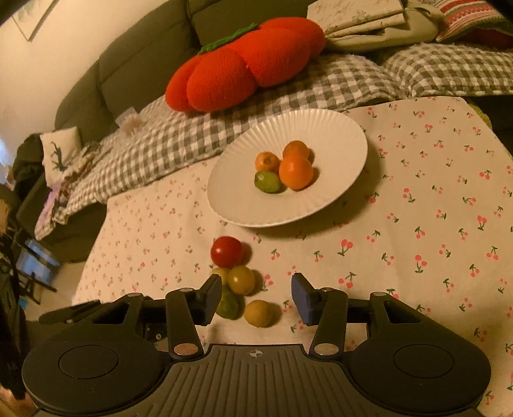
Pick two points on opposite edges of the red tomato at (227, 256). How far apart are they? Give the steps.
Physical size ≈ 3.6 cm
Endpoints: (226, 268), (230, 236)
Size in the image = √((230 - 226)² + (268 - 236)²) = 32 px
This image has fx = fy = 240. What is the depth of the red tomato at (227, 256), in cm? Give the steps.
Depth = focal length · physical size / size in the image = 240 · 3.6 / 32 = 27.0 cm
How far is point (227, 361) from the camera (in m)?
0.05
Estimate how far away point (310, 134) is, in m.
0.32
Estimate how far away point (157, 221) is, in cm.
40.2
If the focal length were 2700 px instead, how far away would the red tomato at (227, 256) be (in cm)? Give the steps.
Depth = focal length · physical size / size in the image = 2700 · 3.6 / 32 = 303.8 cm
